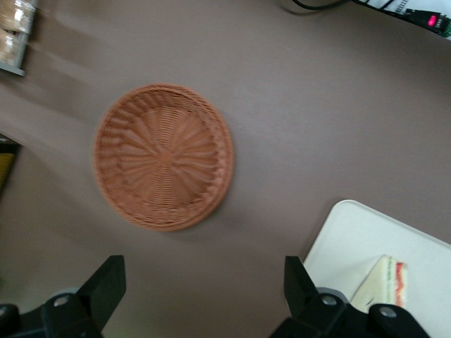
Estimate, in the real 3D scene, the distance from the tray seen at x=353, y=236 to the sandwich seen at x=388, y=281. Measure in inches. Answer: 4.3 inches
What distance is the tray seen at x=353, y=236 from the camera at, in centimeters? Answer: 56.0 centimeters
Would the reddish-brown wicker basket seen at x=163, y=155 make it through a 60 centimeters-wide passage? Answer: Yes
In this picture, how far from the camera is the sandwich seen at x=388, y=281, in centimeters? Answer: 54.7 centimeters
